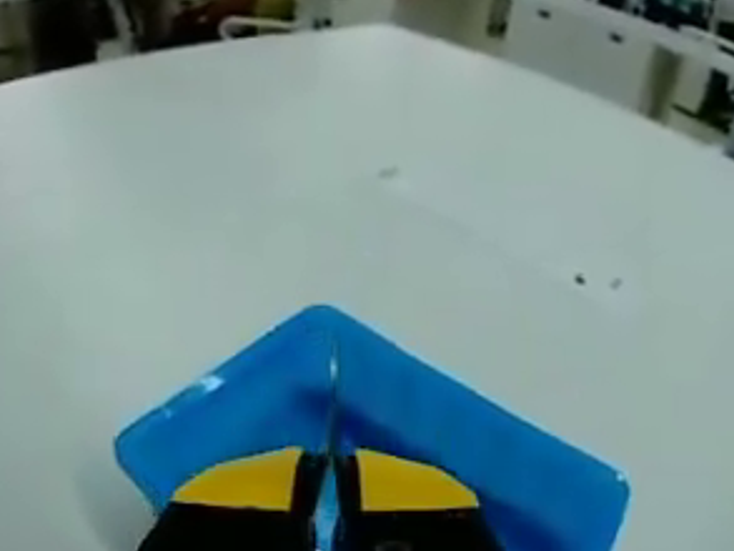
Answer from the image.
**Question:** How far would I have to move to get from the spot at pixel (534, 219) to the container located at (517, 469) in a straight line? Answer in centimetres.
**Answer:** It comes to 29 centimetres.

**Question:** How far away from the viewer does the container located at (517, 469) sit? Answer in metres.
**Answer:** Approximately 0.21 metres.

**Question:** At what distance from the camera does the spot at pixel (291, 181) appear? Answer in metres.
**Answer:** I'd estimate 0.45 metres.

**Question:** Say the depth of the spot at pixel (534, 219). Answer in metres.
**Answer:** That's 0.46 metres.

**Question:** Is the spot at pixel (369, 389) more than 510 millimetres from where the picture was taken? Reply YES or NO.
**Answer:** NO

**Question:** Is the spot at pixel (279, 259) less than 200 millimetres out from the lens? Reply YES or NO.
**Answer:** NO

